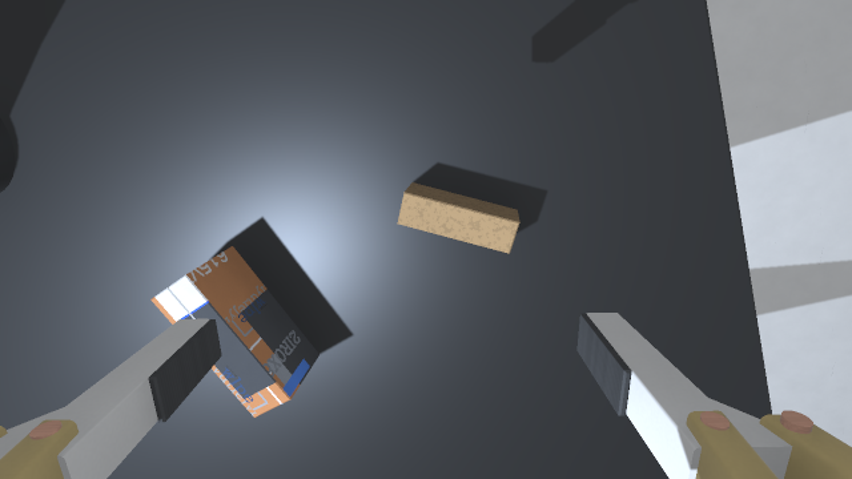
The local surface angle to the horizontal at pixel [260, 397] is 0 deg.
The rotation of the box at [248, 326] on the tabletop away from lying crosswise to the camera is 56 deg.
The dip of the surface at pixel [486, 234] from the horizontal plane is 0 deg.
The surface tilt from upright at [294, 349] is 0 deg.
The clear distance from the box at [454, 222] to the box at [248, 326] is 12.8 centimeters.
